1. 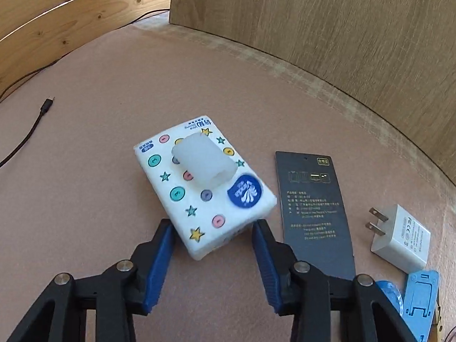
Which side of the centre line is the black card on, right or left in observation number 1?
Right
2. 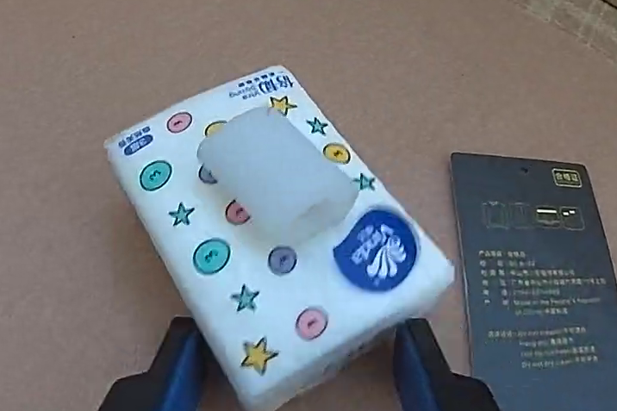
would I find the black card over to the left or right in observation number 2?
Right
